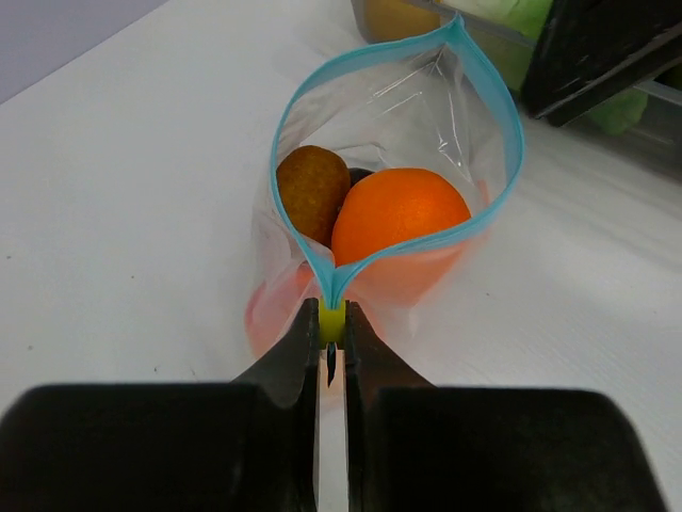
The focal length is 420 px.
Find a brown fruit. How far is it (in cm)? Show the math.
Position in the image: (312, 192)
Edges: (278, 182), (342, 203)
Size in the image = √((342 - 278)² + (203 - 182)²) = 67 px
Actual size ≈ 3.7 cm
Depth = focal length × actual size / size in the image = 420 × 3.7 / 67 = 23.2 cm
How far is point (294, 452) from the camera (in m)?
0.066
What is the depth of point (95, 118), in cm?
41.2
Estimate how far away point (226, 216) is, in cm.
34.9
